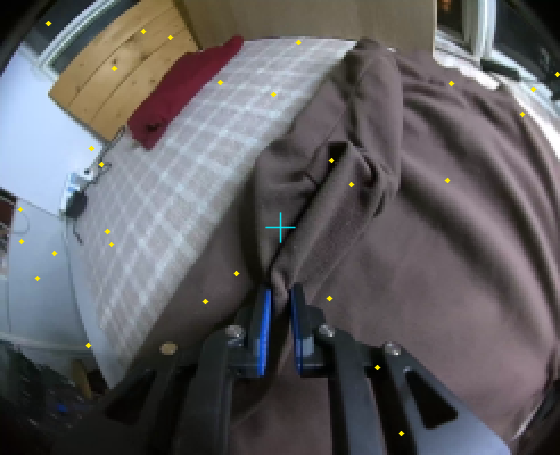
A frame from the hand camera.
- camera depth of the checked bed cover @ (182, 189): 19 centimeters
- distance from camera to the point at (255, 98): 20 centimeters
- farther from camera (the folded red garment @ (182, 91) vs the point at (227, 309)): the folded red garment @ (182, 91)
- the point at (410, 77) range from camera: 14 centimeters
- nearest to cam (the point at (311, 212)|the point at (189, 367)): the point at (189, 367)
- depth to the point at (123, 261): 20 centimeters
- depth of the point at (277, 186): 13 centimeters
